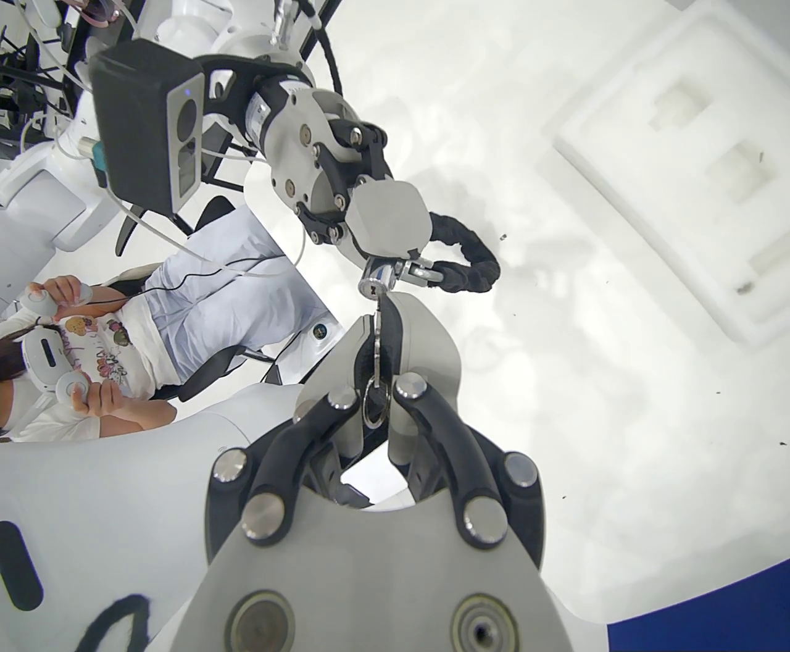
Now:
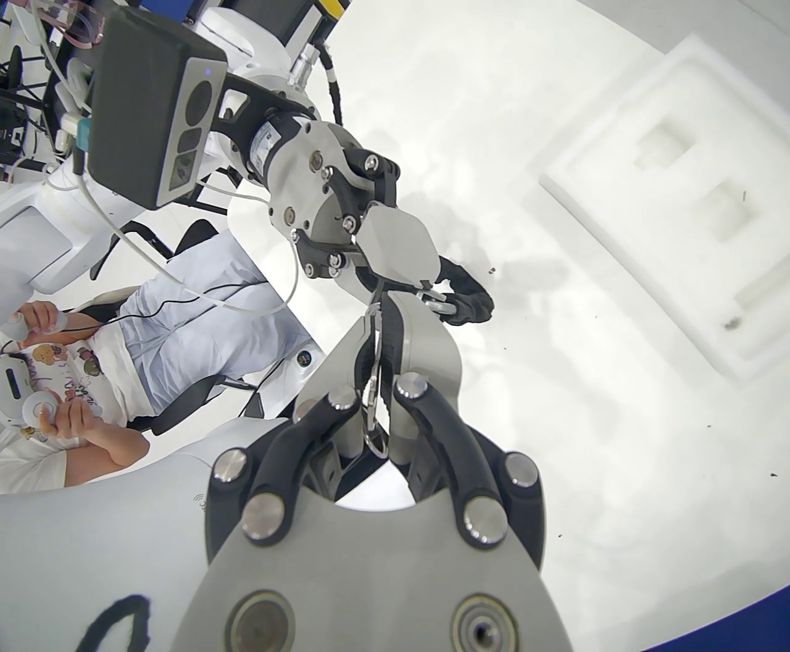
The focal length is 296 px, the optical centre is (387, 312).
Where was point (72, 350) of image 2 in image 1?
[102, 322]
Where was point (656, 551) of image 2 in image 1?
[661, 517]
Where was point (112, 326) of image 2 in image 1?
[138, 300]
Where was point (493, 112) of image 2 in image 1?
[507, 74]
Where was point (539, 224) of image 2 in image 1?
[552, 189]
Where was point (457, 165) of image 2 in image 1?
[470, 131]
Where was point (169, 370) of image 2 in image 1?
[193, 341]
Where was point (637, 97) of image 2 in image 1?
[653, 55]
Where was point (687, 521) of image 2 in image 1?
[694, 488]
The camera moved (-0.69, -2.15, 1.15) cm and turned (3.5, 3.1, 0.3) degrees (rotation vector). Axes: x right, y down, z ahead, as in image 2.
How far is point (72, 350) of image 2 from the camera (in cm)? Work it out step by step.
Same point in image 1: (102, 322)
Lens distortion: too large to triangulate
Depth by eye ~ 66.6 cm
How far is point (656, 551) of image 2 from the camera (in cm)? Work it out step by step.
Same point in image 1: (661, 517)
Lens distortion: too large to triangulate
Depth by eye ~ 33.2 cm
